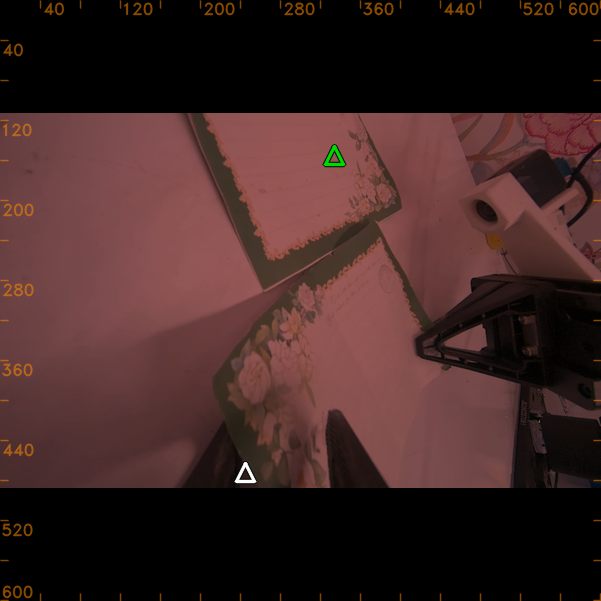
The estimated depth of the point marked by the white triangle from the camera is 10.2 cm.
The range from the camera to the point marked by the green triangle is 17.7 cm.
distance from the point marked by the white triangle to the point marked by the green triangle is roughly 18.1 cm
